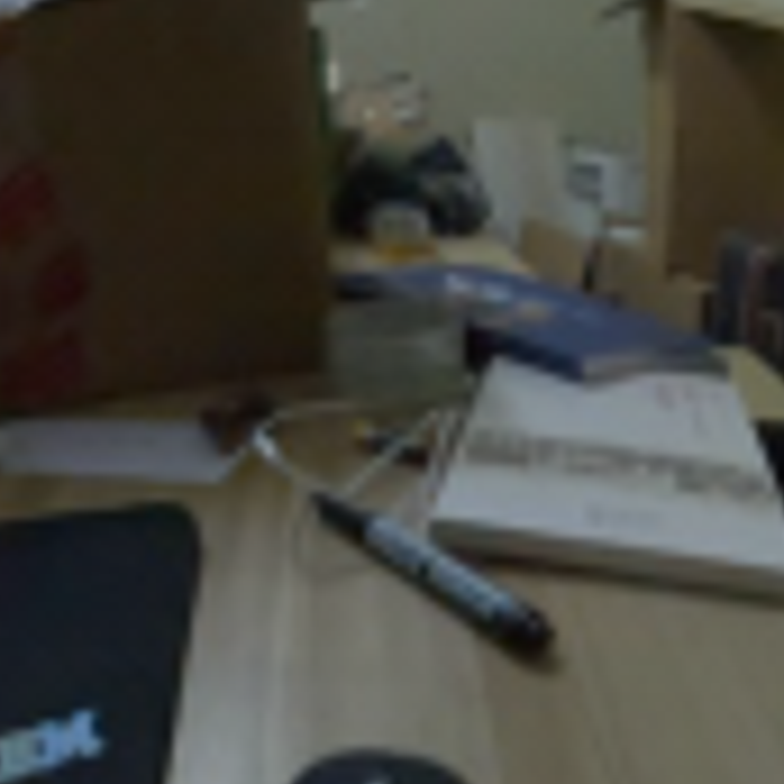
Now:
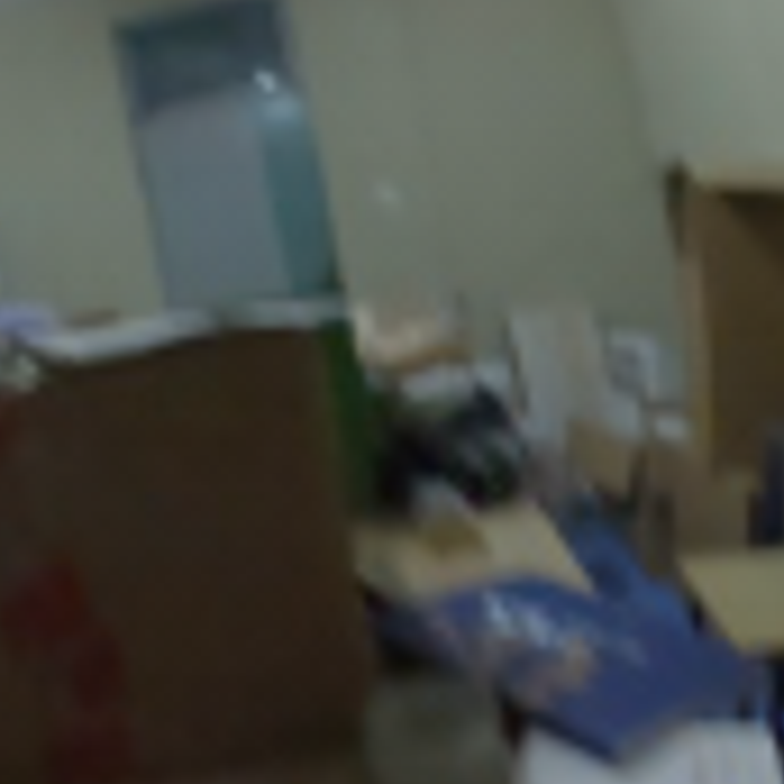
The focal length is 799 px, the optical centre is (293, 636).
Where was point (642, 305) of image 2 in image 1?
[609, 128]
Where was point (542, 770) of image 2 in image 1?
[507, 379]
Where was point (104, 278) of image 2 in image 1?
hidden
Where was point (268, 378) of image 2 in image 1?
[257, 8]
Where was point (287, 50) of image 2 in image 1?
out of view
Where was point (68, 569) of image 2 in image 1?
[41, 173]
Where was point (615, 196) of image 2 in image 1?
[592, 25]
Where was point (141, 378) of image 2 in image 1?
[135, 2]
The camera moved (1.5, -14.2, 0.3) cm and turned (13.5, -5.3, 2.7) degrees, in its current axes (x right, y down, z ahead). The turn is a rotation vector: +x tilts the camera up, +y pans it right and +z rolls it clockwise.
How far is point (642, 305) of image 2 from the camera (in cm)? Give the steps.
Same point in image 1: (609, 128)
Lens distortion: too large to triangulate
Estimated depth ≈ 320.4 cm
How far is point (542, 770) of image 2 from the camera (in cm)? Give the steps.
Same point in image 1: (507, 379)
Lens distortion: too large to triangulate
Estimated depth ≈ 48.2 cm
